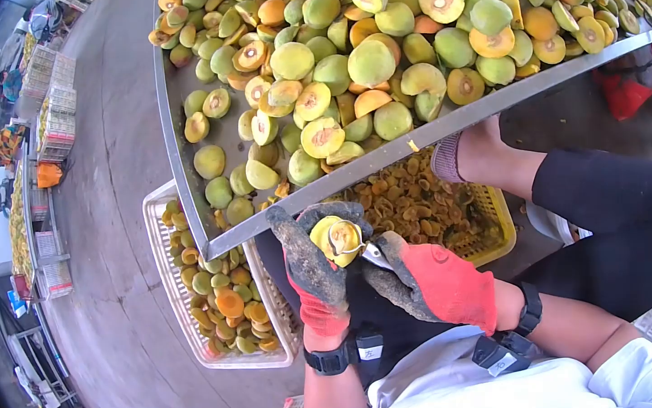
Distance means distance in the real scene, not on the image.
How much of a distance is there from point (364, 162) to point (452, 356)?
0.902ft

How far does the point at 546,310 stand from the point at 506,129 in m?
0.668

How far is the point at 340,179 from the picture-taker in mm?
360

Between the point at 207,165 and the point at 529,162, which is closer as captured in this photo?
the point at 529,162

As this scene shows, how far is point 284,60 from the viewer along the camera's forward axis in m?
0.325

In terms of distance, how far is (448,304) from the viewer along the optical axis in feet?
0.774

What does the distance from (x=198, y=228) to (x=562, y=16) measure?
648 millimetres

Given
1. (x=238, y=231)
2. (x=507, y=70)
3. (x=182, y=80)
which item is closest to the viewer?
(x=507, y=70)

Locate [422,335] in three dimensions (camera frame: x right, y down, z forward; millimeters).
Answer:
(159, 233, 429)

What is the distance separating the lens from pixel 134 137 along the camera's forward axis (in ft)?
3.446

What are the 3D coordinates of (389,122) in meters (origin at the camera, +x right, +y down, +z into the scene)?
(0.079, -0.105, 0.340)

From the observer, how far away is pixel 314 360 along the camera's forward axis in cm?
28.2

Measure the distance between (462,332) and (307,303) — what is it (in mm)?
214

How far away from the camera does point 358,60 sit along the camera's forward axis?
0.299m

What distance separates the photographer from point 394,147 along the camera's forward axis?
13.37 inches

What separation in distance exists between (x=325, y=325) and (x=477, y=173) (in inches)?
12.48

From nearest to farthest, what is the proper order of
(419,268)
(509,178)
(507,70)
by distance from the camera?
(419,268), (507,70), (509,178)

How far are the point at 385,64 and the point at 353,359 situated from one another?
1.163 feet

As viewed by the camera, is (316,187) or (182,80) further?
(182,80)

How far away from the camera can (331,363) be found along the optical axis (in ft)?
0.901

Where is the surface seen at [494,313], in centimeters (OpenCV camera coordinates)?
(15.6, 10.8, 21.7)

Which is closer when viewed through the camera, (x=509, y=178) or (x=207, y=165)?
(x=509, y=178)

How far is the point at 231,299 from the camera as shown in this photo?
0.629m
